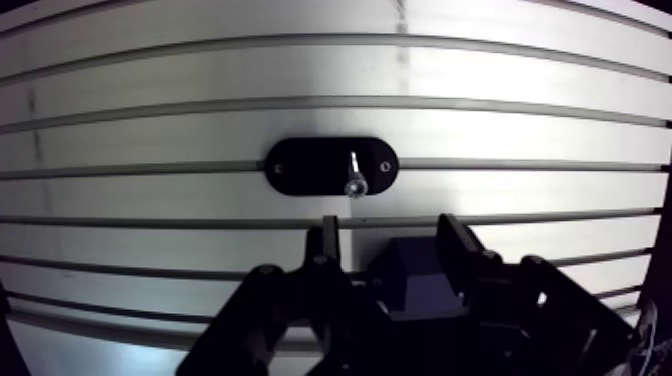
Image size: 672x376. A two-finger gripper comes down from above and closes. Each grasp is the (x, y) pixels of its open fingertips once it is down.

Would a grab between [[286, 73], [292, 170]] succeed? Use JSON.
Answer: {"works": false, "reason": "finger_hits_object"}

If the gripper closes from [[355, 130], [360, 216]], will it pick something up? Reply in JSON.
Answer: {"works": true}

